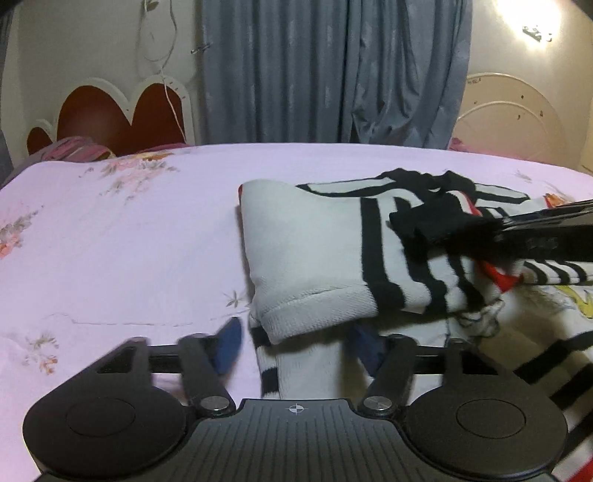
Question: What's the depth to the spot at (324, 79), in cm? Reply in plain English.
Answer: That's 121.0 centimeters.

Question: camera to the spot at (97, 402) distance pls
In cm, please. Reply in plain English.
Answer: 5.0 centimeters, roughly.

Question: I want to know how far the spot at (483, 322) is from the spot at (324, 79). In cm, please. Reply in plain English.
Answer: Close to 142.6 centimeters.

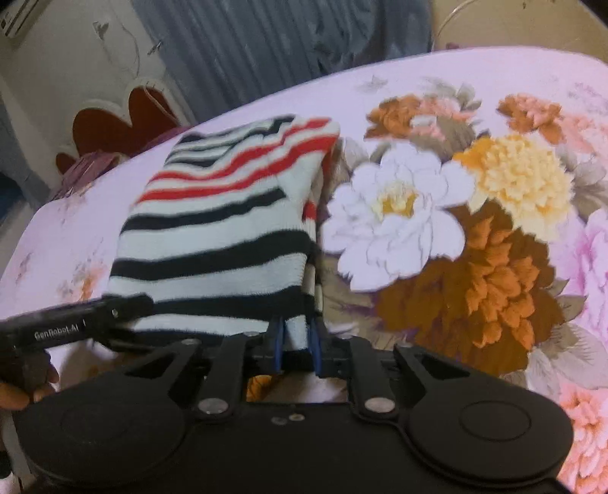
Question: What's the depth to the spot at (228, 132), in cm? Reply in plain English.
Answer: That's 32.7 centimeters.

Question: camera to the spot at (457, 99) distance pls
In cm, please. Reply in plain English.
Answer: 27.1 centimeters, roughly.

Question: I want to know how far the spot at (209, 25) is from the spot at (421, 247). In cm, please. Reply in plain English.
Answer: Close to 156.4 centimeters.

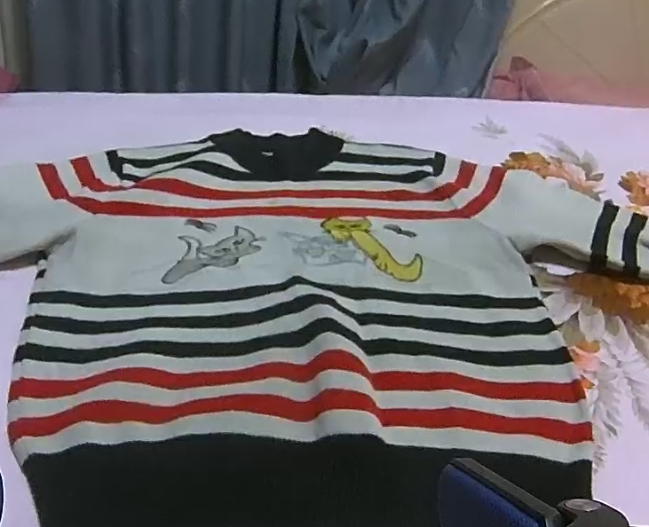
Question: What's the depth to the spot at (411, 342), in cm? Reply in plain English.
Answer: That's 50.0 centimeters.

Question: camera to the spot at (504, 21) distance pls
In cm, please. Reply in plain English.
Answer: 177.3 centimeters, roughly.

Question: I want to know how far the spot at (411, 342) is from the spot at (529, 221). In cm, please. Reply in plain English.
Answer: Close to 26.6 centimeters.

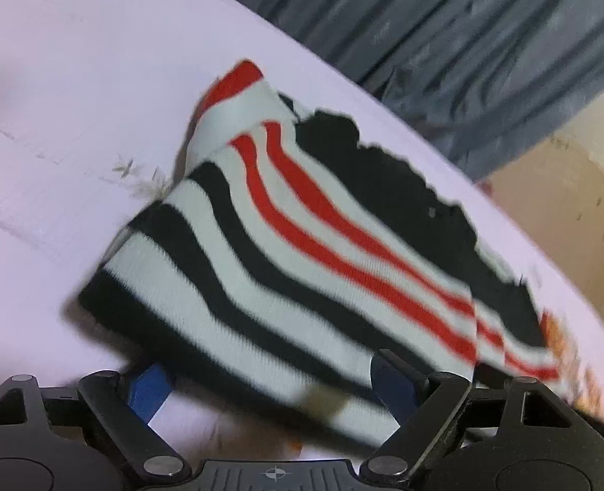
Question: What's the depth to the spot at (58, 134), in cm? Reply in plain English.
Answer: That's 13.1 centimeters.

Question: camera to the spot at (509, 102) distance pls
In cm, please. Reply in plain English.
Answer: 130.2 centimeters, roughly.

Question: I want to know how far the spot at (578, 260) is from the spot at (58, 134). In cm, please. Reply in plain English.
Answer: Close to 247.4 centimeters.

